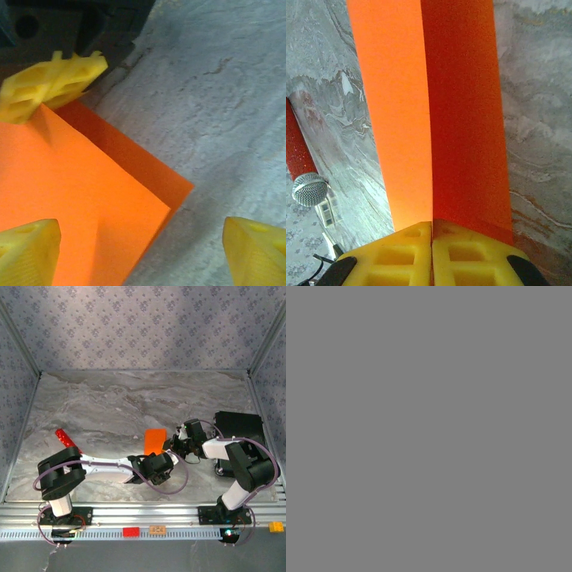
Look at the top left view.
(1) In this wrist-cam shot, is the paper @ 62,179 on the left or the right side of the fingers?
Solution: The paper @ 62,179 lies to the gripper's left.
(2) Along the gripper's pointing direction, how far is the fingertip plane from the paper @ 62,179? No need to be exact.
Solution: Projected onto the approach axis, the distance from the fingertips to the paper @ 62,179 comes to 2 cm.
